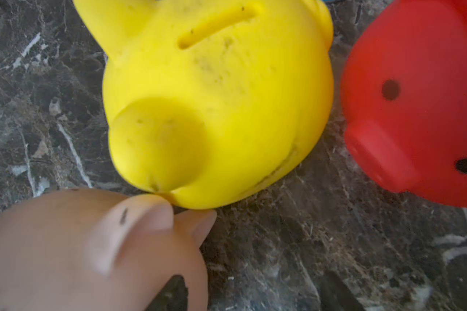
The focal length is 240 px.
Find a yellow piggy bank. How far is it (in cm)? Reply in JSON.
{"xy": [218, 77], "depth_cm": 8.5}
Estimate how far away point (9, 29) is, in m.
0.242
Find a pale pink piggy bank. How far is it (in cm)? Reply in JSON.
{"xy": [41, 290], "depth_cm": 8.2}
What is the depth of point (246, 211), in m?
0.171
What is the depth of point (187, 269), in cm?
11.5
